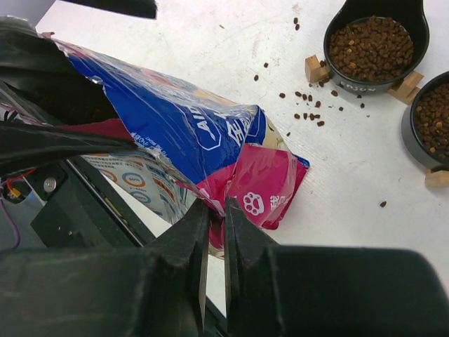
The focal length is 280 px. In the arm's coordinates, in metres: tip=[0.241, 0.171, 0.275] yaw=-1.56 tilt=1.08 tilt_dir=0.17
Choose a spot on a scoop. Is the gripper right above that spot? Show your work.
Scoop: pixel (407, 12)
Where the gripper would land: (272, 213)
Error right in the image: about 0.188 m
Error up in the image: about 0.257 m
Image right, in the arm's axes = (cos(yaw), sin(yaw)) = (cos(-1.56), sin(-1.56)) = (0.011, -1.000)
Image up, in the arm's axes = (-sin(yaw), cos(yaw)) = (1.000, 0.011)
Move = error right * image right + error up * image up = 0.188 * (0.011, -1.000) + 0.257 * (1.000, 0.011) = (0.259, -0.185) m
Goal = tip + move = (0.241, 0.171) + (0.259, -0.185) = (0.500, -0.014) m
Length of the move = sqrt(0.259^2 + (-0.185)^2) = 0.318 m
Lined up (within 0.02 m)? 0.318 >= 0.02, so no
